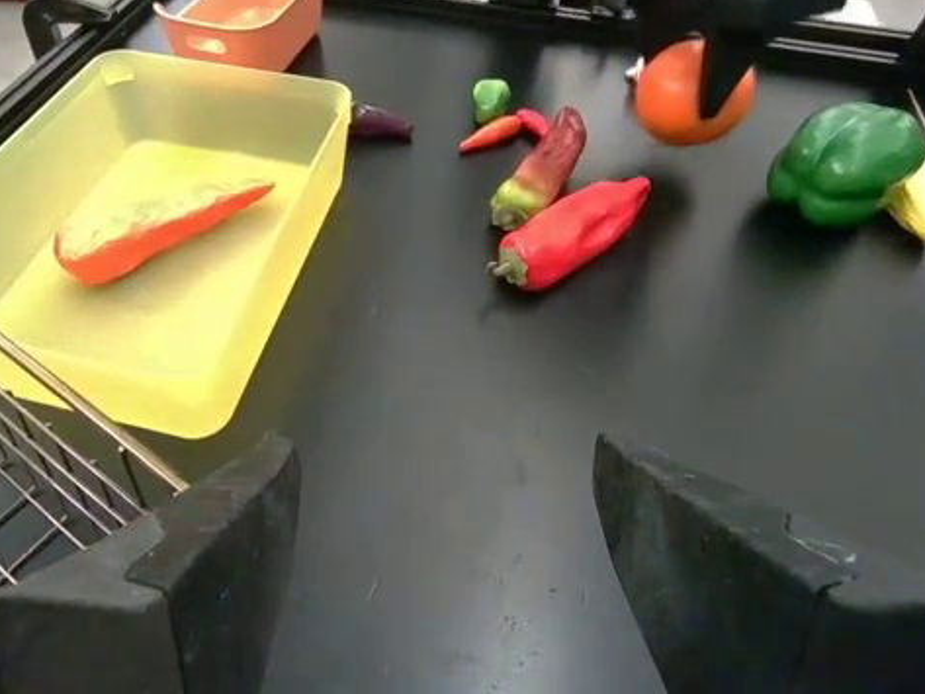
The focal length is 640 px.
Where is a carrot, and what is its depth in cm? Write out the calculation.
Pixel: (106, 245)
Edges: (58, 258), (238, 212)
Apparent span = √((238 − 58)² + (258 − 212)²) = 186 px
Actual span ≈ 11.4 cm
Distance = focal length × actual span / apparent span = 640 × 11.4 / 186 = 39.2 cm
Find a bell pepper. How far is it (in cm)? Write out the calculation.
Pixel: (853, 153)
Edges: (804, 122), (885, 198)
Apparent span = √((885 − 804)² + (198 − 122)²) = 111 px
Actual span ≈ 7.2 cm
Distance = focal length × actual span / apparent span = 640 × 7.2 / 111 = 41.5 cm
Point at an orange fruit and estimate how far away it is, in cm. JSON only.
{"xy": [667, 94], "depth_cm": 43.1}
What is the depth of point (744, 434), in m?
0.341
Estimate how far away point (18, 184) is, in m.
0.383
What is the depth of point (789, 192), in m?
0.433
